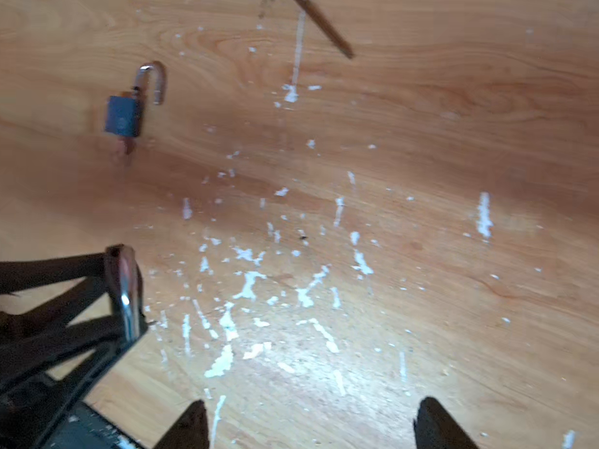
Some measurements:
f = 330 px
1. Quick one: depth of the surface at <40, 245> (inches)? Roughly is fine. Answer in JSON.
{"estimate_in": 16}
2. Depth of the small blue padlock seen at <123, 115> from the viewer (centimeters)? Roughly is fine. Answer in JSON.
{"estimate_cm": 34}
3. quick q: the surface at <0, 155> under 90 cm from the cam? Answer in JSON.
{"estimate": true}
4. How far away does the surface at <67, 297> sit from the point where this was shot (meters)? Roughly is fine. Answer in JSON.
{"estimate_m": 0.17}
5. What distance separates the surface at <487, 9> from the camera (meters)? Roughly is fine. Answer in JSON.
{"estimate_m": 0.22}
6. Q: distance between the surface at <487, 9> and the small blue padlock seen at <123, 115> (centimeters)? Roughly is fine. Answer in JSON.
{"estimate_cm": 33}
